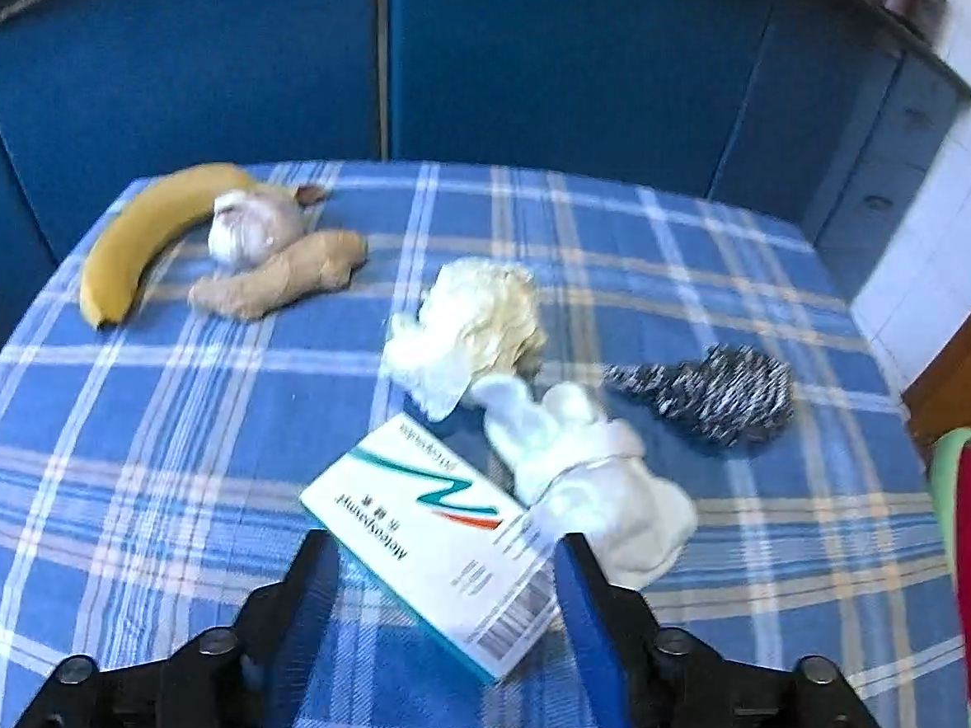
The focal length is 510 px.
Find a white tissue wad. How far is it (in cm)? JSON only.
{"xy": [478, 321], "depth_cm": 18.0}
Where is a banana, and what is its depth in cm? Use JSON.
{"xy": [175, 203], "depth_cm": 25.9}
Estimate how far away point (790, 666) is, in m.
0.15
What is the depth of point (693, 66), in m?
0.45
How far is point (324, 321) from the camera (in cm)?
23.6
